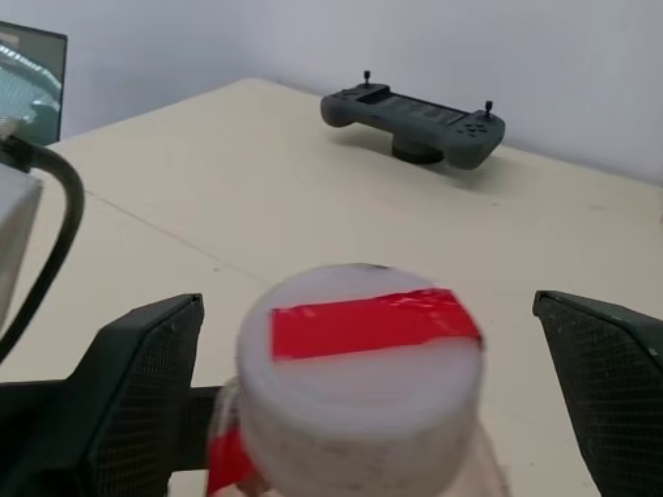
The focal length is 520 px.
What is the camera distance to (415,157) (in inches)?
23.21

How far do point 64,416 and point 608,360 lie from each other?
7.7 cm

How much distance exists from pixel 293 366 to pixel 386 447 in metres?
0.017

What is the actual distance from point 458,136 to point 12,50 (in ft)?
2.779

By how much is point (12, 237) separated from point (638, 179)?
638mm

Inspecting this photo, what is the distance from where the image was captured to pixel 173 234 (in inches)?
17.96

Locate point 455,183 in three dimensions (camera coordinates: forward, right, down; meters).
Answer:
(0.553, 0.133, -0.069)

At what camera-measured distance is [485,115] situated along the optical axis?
1.826 ft

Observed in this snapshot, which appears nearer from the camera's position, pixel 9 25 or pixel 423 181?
pixel 423 181

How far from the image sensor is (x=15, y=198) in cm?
8.4

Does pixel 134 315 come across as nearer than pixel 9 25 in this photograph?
Yes

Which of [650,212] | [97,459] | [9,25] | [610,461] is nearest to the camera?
[97,459]

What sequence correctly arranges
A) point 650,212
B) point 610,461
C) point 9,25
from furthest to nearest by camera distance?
point 9,25
point 650,212
point 610,461

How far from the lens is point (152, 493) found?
71 millimetres

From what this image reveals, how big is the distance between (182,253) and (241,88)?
0.454 meters

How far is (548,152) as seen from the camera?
62.3 centimetres

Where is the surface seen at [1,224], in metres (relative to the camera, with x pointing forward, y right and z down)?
(0.080, -0.052, -0.004)

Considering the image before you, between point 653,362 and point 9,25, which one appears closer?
point 653,362

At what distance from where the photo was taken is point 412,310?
0.276 ft

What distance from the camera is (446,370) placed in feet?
0.265

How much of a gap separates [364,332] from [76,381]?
0.133 feet

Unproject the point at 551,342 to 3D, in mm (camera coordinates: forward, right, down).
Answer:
(94, 40, 17)

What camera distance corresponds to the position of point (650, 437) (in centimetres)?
6.9
